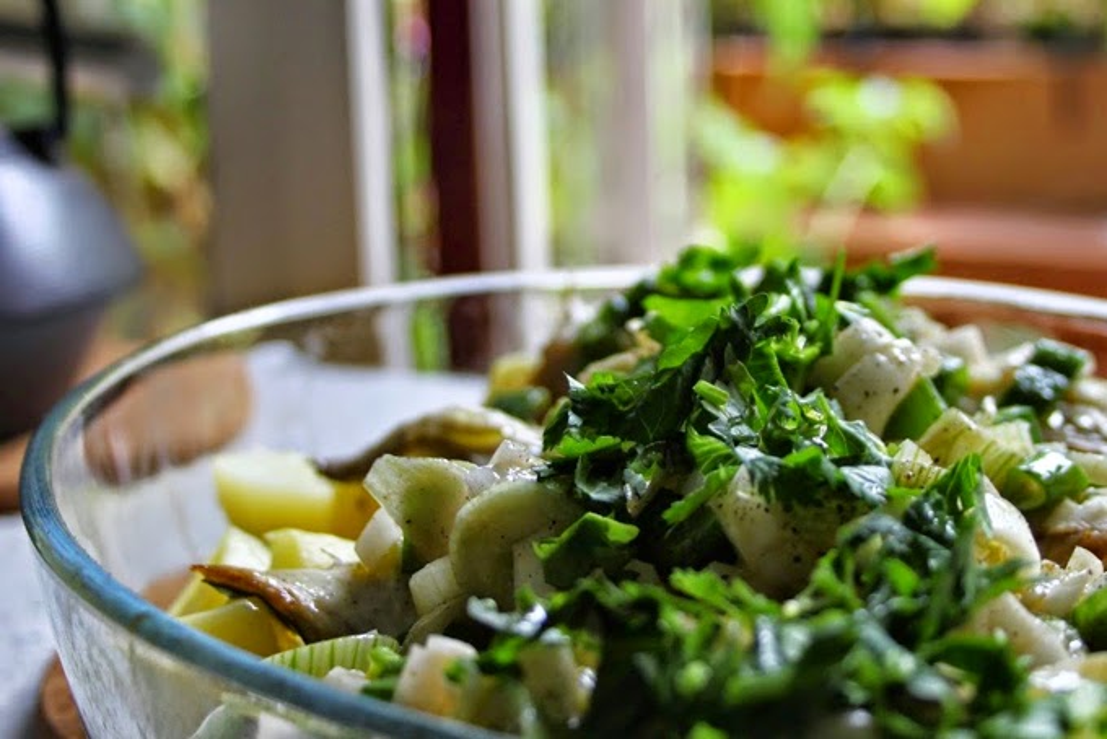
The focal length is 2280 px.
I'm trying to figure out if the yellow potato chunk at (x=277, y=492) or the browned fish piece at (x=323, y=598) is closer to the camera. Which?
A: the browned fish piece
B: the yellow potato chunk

A

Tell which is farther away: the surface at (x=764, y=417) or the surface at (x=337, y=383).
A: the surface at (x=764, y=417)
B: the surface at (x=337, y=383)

B

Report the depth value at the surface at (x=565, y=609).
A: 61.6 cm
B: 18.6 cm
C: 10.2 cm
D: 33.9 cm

D

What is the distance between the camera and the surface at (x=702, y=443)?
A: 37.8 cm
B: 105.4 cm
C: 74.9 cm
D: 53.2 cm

A

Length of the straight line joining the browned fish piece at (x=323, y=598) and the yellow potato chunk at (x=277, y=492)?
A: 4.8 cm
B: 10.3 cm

B

